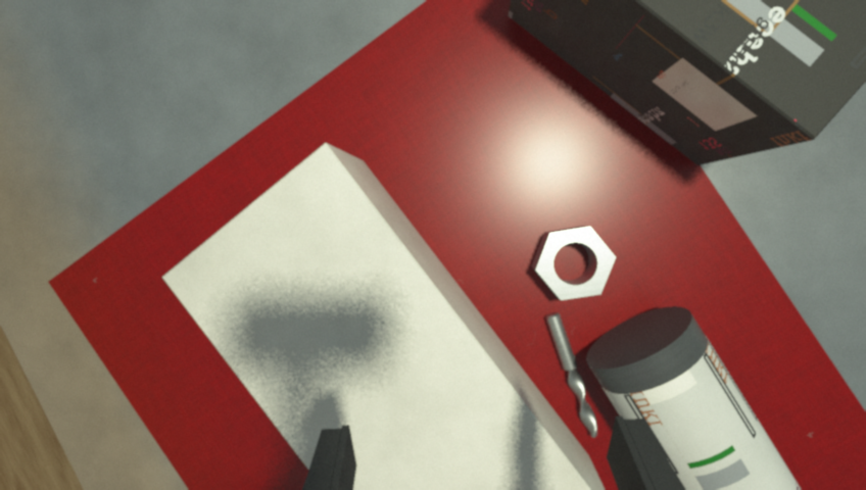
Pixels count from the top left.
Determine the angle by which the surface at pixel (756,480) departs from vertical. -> 75°
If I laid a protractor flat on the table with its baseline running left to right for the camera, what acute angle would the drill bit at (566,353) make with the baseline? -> 71°
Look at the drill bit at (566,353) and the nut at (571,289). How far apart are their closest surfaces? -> 10 millimetres
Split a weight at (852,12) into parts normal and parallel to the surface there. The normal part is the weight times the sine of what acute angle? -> 90°
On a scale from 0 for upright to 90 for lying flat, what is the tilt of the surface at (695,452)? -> 72°
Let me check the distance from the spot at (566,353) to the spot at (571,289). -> 42 millimetres
